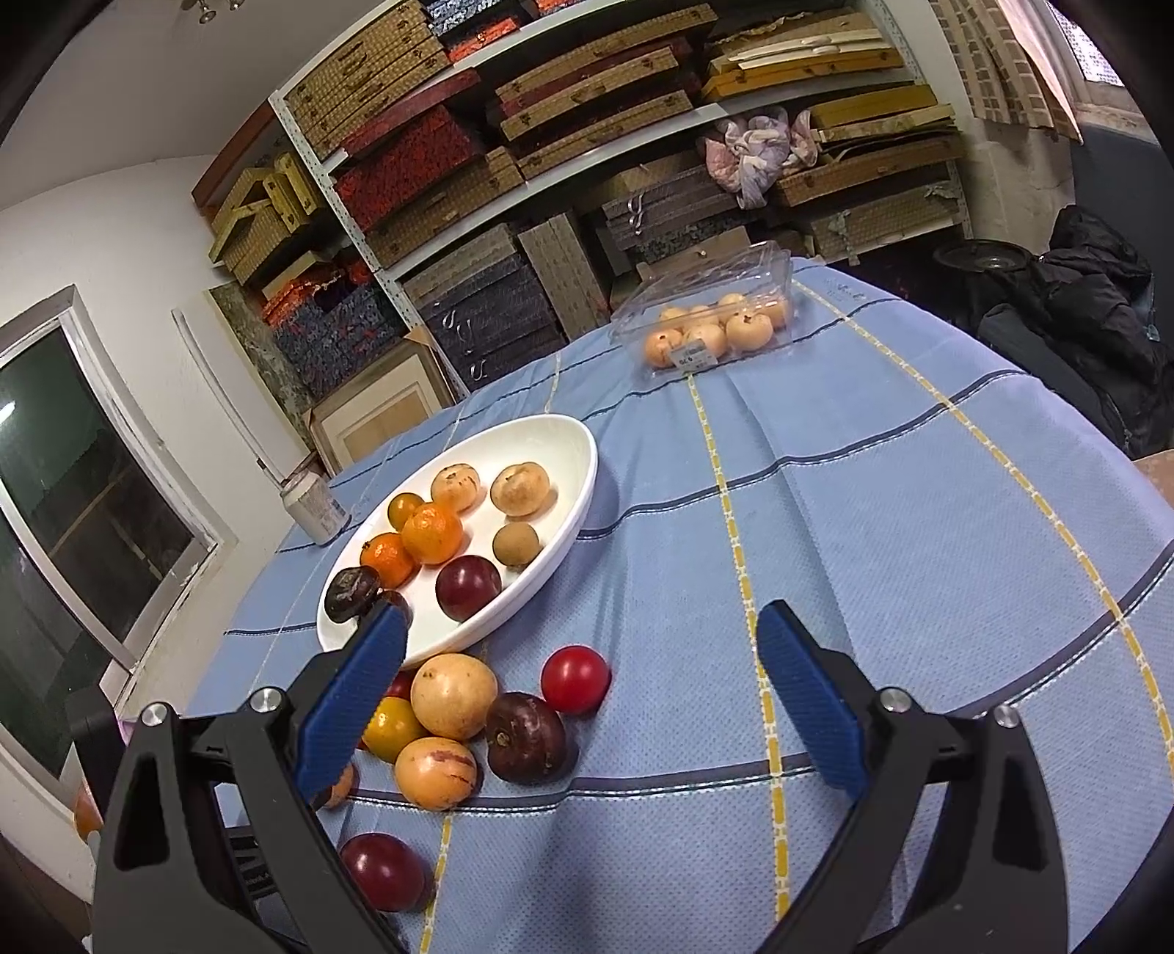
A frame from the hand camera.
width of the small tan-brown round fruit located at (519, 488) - 4.2 centimetres.
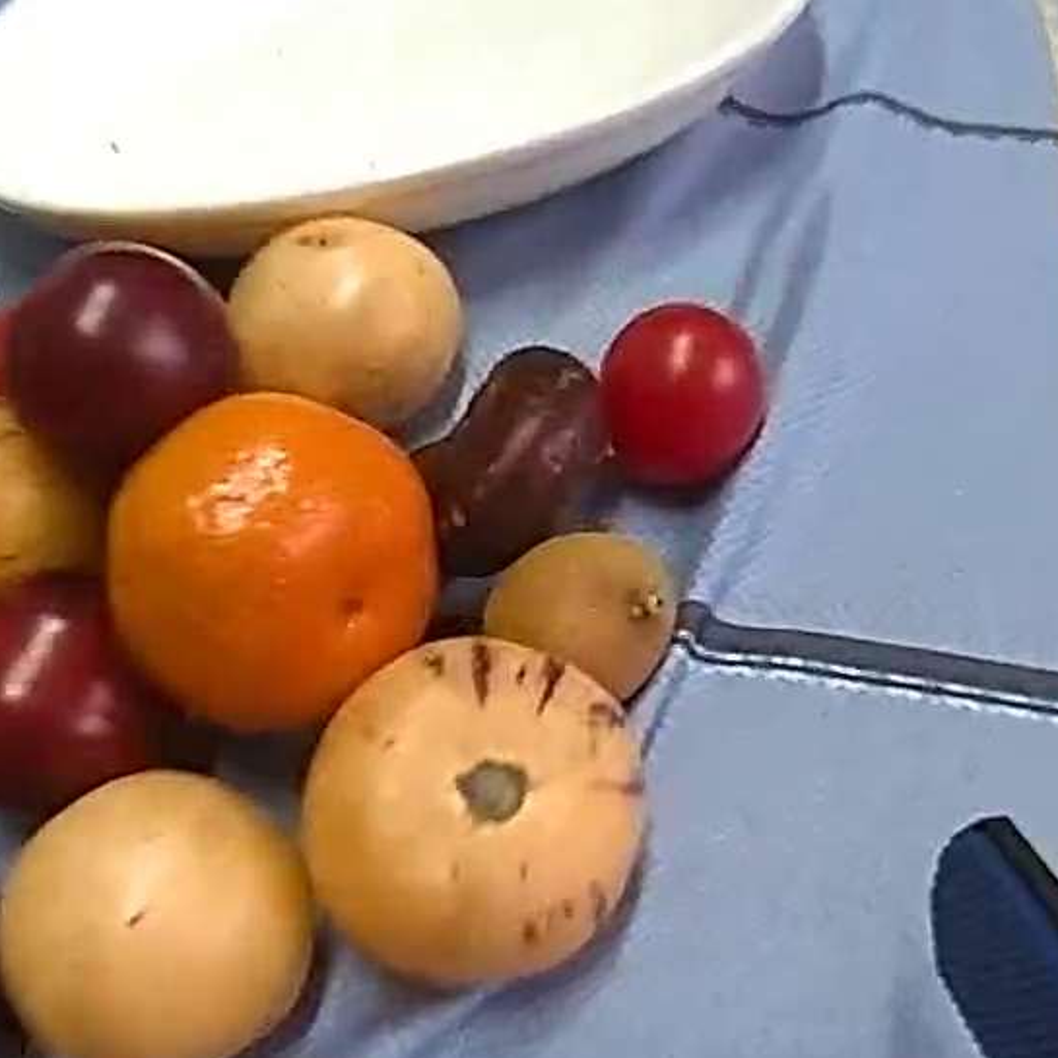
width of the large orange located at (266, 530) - 4.8 centimetres.
